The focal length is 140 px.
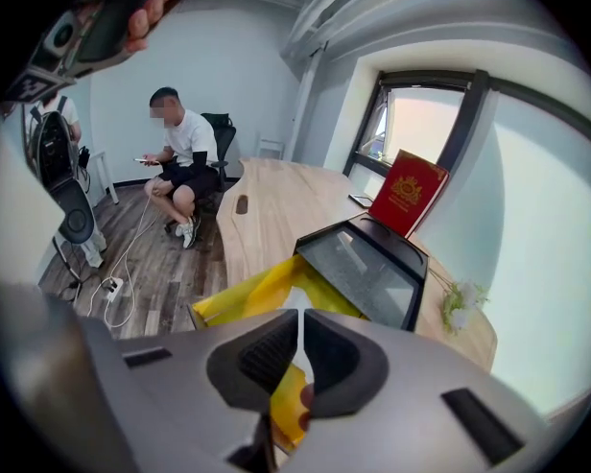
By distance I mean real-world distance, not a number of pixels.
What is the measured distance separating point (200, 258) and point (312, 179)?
3.303 ft

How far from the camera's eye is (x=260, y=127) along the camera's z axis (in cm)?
176.0

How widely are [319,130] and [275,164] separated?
991mm

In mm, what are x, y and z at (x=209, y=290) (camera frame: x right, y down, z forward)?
(-577, 359, 856)

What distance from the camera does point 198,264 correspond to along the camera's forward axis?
0.975m

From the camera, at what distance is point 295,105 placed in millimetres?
1634

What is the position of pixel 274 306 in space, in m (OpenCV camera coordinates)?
(-0.031, 0.104, 0.200)

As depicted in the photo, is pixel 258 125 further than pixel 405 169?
Yes

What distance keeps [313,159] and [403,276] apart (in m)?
1.641

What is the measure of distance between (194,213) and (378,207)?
4.337 feet

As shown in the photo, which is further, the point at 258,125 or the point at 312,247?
the point at 258,125

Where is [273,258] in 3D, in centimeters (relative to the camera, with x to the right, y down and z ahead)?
(-4.2, 4.3, 27.6)

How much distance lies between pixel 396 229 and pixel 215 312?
509mm

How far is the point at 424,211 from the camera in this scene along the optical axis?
32.1 cm

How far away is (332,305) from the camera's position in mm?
212

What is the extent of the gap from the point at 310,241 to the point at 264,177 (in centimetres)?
51.4

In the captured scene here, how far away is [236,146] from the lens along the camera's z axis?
186.0cm

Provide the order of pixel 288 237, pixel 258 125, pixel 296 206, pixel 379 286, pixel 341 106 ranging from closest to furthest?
pixel 379 286 < pixel 288 237 < pixel 296 206 < pixel 341 106 < pixel 258 125

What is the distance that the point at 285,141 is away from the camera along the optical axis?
6.465ft

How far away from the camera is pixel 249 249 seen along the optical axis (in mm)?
280

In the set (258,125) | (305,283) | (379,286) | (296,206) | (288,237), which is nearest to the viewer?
(379,286)

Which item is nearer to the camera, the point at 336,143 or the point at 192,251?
the point at 192,251

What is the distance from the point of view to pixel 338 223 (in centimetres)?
27.9
